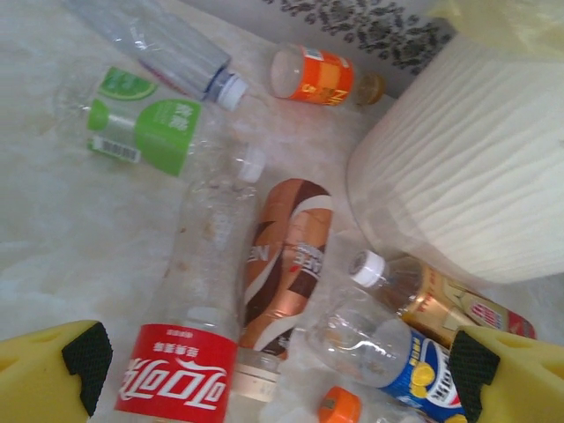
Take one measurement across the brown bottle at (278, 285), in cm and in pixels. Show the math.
True size ≈ 16.1 cm
Opposite edges: (248, 395), (307, 181)
Size in pixels = sqrt((307 - 248)^2 + (395 - 181)^2) = 222 px
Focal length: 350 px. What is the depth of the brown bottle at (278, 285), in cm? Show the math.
Distance from the camera = focal length * true size / size in pixels = 350 * 16.1 / 222 = 25.4 cm
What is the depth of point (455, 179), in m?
0.270
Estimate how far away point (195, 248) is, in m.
0.232
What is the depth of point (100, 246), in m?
0.252
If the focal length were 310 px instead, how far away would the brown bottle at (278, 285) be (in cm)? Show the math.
Distance from the camera = focal length * true size / size in pixels = 310 * 16.1 / 222 = 22.5 cm
